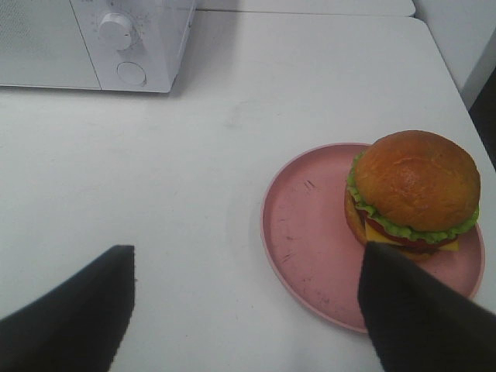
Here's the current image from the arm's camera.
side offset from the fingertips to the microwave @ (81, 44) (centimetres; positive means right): -19.1
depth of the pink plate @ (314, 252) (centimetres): 37.7
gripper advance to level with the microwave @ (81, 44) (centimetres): 39.4
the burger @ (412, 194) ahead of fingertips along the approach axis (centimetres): 18.2
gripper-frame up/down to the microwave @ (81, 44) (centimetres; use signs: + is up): 4.7
